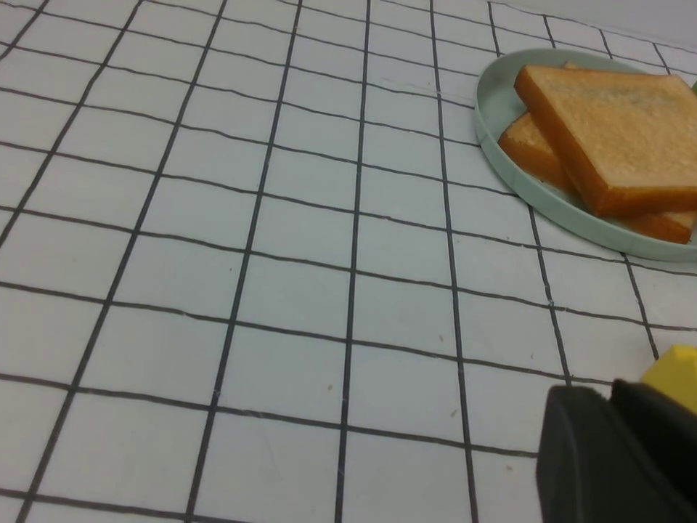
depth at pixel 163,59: 14.5 inches.
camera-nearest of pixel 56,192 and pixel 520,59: Pixel 56,192.
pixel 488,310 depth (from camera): 11.5 inches.
